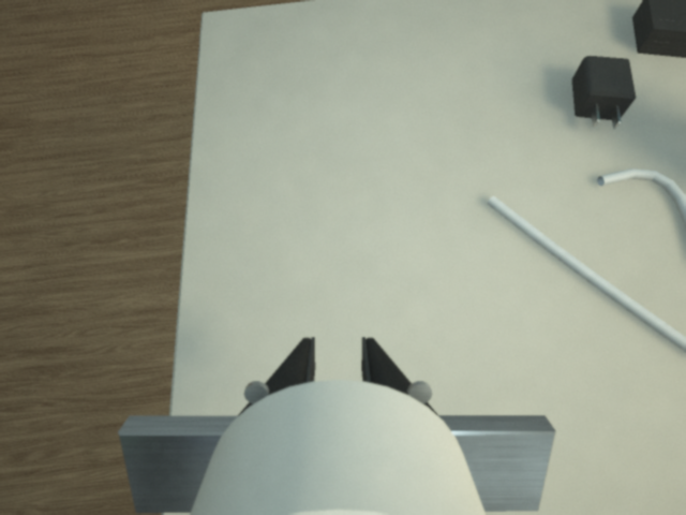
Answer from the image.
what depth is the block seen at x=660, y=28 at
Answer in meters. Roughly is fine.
0.29 m
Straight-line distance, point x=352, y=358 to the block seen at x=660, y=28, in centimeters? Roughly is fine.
32 cm
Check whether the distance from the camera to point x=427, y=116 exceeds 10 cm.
yes
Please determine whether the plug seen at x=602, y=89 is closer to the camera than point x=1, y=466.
yes
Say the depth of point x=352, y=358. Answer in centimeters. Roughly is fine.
21 cm
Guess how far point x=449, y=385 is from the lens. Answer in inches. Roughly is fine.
8 in
